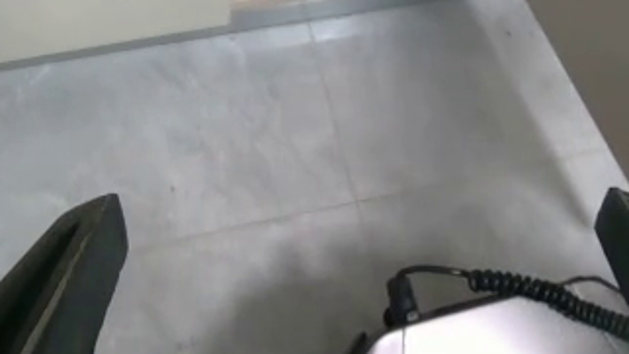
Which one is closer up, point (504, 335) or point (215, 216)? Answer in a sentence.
Point (504, 335) is closer.
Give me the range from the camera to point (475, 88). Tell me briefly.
Somewhere near 0.938 m.
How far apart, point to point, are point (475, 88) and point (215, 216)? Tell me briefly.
Best guess: 0.416 m.
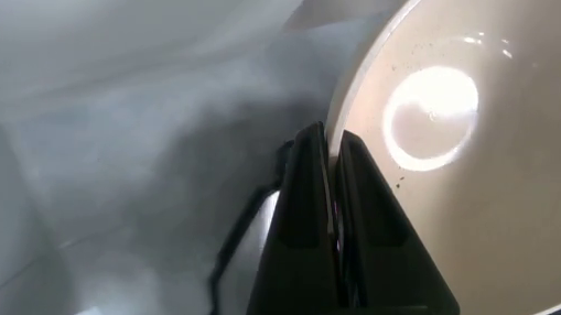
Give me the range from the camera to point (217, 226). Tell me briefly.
Somewhere near 0.723 m.
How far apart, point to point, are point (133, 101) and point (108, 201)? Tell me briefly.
Best guess: 0.187 m.
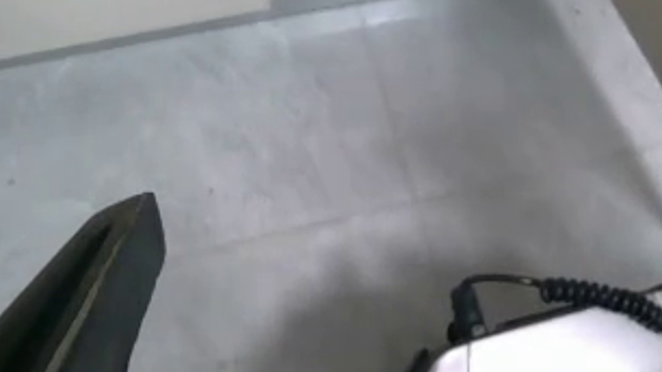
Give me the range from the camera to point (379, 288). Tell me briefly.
Somewhere near 0.833 m.
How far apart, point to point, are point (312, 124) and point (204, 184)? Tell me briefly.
Best guess: 0.149 m.
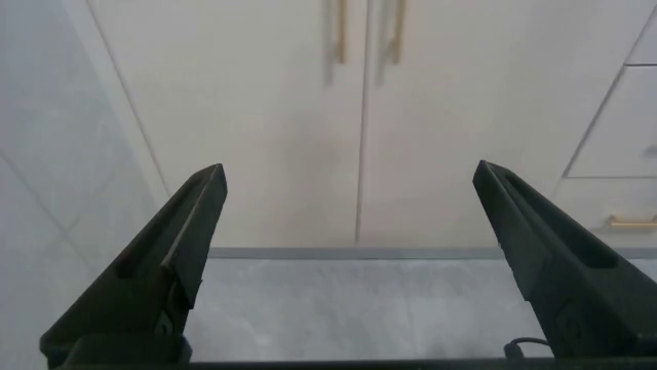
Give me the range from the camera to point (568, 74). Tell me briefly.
Somewhere near 0.519 m.
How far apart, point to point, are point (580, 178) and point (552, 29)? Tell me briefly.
Best guess: 0.329 m.
